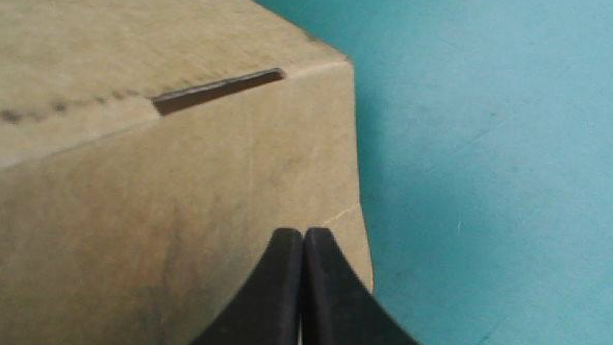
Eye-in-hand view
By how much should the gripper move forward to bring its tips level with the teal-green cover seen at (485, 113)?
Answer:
approximately 136 mm
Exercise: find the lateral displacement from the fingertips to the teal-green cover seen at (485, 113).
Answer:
90 mm right
